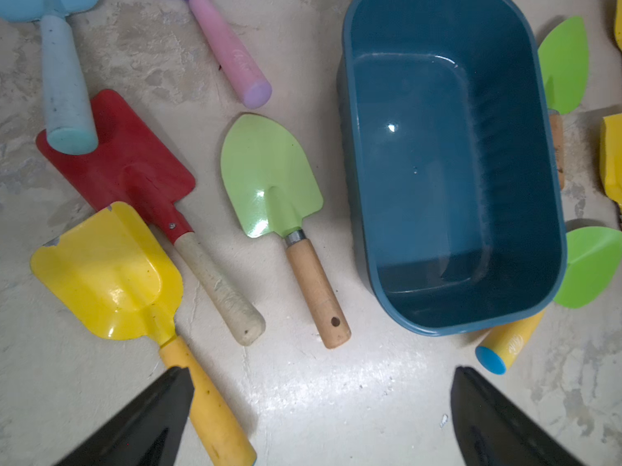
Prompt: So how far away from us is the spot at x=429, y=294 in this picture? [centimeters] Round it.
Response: 25 cm

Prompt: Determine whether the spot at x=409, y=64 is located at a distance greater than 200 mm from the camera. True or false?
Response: True

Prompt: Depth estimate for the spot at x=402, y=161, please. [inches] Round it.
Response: 10 in

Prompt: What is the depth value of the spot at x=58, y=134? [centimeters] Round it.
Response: 18 cm

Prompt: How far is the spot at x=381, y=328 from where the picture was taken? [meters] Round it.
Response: 0.25 m

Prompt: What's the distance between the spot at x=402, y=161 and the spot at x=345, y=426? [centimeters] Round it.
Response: 22 cm

